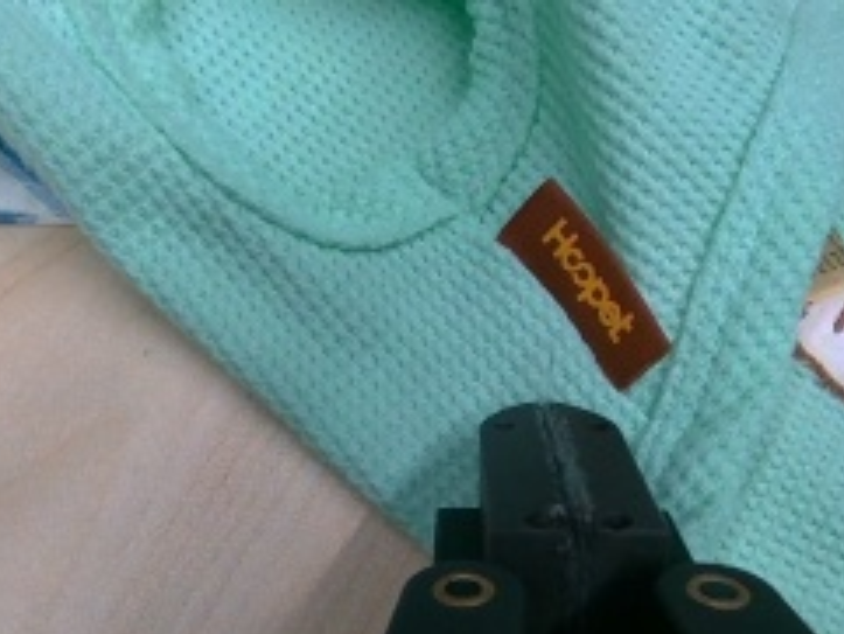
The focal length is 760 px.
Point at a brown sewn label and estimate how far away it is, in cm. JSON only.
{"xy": [551, 236], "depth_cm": 12.2}
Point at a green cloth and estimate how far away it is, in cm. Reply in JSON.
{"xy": [292, 152], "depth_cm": 12.8}
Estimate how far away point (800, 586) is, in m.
0.112
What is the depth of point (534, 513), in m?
0.078
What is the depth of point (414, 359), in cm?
11.3
